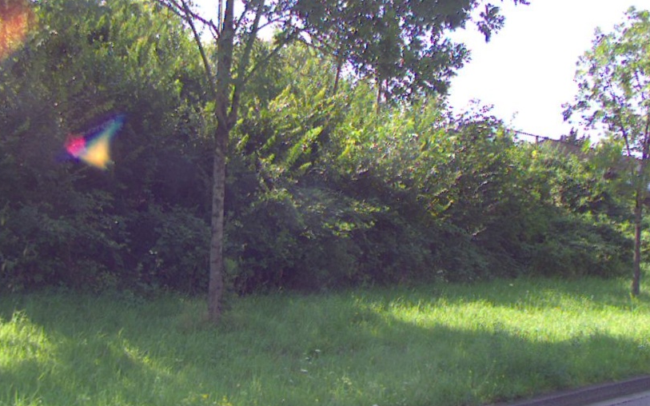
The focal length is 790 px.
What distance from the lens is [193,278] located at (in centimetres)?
1348

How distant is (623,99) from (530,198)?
429 centimetres

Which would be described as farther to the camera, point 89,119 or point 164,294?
point 89,119

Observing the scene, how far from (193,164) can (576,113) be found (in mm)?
11670

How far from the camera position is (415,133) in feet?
62.0

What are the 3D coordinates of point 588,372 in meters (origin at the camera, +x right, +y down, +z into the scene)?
(2.87, 1.84, 9.62)

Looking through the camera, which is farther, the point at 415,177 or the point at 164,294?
the point at 415,177

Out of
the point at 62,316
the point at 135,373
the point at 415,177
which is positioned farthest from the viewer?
the point at 415,177

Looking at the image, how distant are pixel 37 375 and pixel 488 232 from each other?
670 inches

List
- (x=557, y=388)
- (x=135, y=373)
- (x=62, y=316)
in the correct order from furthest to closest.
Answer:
(x=62, y=316) > (x=557, y=388) > (x=135, y=373)

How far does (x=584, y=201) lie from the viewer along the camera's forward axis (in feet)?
113

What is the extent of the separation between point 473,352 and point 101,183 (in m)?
7.67

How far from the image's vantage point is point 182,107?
1443 centimetres

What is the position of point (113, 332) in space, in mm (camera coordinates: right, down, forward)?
(-2482, 1473, 9080)

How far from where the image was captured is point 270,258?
14.3 metres

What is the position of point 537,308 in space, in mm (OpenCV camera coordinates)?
(3666, 1832, 15101)

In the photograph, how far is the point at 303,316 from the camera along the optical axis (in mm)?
11715

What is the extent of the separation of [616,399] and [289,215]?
6.71 meters

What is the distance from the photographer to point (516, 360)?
30.1 feet

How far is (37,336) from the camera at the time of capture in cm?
834

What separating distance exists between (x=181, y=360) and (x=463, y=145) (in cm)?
1440

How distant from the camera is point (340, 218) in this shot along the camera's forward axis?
1532 centimetres

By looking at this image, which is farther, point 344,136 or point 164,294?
point 344,136
